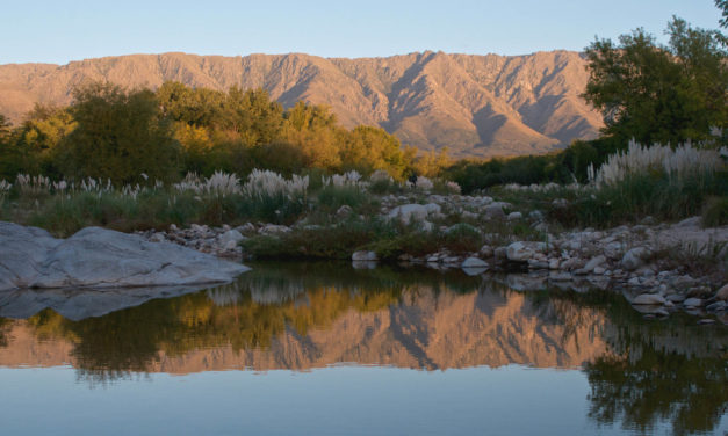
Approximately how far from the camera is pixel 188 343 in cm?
520

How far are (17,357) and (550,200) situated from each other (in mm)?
11290

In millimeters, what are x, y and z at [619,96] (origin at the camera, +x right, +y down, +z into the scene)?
(8441, -4009, 22375)

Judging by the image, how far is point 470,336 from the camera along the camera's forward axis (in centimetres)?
559

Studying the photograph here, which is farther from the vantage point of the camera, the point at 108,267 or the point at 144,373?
the point at 108,267

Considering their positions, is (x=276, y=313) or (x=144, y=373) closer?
(x=144, y=373)

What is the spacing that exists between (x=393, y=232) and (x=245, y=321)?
6041 mm

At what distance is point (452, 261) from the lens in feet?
36.6

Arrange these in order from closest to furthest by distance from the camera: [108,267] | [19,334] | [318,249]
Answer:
[19,334] → [108,267] → [318,249]

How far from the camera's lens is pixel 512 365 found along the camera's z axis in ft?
15.4

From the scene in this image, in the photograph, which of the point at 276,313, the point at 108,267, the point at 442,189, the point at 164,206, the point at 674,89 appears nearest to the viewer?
the point at 276,313

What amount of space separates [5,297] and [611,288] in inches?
281

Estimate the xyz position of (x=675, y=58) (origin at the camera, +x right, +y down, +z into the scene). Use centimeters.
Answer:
(995, -511, 2166)

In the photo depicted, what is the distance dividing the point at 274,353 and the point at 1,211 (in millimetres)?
12746

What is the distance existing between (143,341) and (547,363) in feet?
10.0

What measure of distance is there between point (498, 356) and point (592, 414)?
135cm

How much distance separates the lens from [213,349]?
5.04 metres

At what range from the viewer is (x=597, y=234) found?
35.7 ft

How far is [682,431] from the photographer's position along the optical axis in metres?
3.29

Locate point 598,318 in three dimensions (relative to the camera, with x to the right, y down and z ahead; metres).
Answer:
(2.19, 0.94, 6.32)

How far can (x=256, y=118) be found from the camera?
1986 inches

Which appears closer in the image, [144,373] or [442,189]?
[144,373]

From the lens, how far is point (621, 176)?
43.2ft
